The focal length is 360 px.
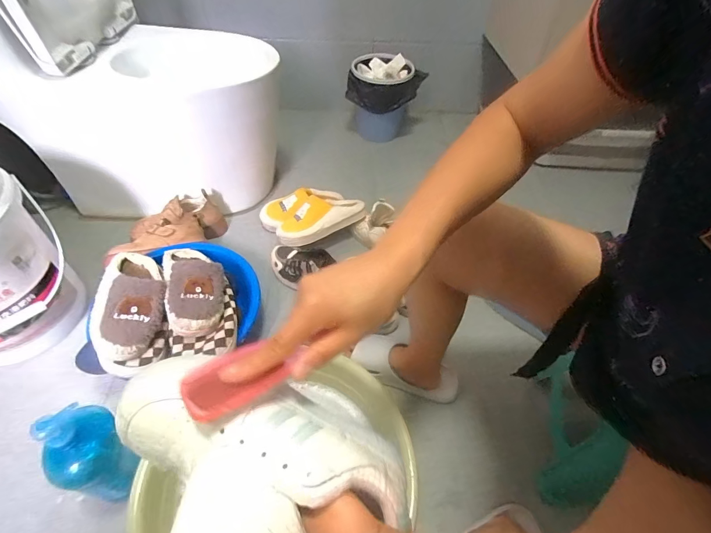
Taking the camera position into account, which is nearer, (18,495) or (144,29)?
(18,495)

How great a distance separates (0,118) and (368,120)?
961 mm

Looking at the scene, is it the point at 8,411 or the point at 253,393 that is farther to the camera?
the point at 8,411

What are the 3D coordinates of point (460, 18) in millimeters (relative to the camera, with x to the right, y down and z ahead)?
(363, -855, 1240)

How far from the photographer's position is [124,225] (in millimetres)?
1053

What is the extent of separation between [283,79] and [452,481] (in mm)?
1308

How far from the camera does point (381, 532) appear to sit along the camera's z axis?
236 millimetres

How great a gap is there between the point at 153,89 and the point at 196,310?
2.209 ft

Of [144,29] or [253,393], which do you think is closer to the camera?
[253,393]

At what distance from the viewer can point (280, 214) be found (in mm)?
1010

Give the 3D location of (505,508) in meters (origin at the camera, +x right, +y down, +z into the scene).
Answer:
(0.261, 0.423, 0.627)

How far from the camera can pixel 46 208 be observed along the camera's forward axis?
1001 millimetres

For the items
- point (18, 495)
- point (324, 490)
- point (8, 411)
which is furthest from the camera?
point (8, 411)

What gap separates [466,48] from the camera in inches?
50.41

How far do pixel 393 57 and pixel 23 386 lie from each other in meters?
1.363

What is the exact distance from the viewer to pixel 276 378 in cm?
27.6

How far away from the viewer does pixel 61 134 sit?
2.826 ft

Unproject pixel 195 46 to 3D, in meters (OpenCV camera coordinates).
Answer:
(-0.469, -0.643, 1.051)

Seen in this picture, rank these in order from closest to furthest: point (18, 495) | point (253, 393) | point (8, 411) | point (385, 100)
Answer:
point (253, 393) < point (18, 495) < point (8, 411) < point (385, 100)

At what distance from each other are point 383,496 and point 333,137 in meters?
1.244

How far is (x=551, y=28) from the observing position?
2.850ft

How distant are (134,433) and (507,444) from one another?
686 millimetres

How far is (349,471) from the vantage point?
0.846 feet
